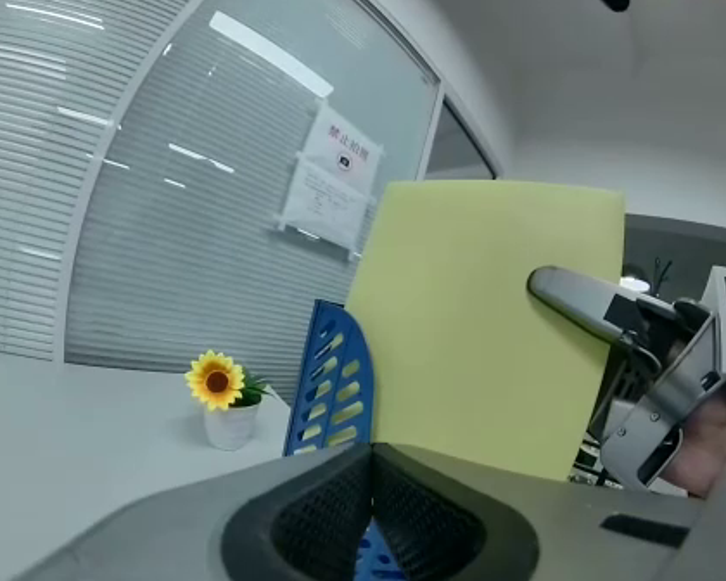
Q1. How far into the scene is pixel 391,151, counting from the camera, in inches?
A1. Approx. 42.8 in.

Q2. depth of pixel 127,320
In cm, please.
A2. Approx. 55.5 cm.

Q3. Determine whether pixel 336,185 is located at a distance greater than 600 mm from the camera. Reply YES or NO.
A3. YES.

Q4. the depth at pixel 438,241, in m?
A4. Approx. 0.232 m.

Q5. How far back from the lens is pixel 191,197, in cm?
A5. Approx. 63.5 cm.

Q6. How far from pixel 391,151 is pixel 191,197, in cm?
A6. Approx. 82.8 cm.

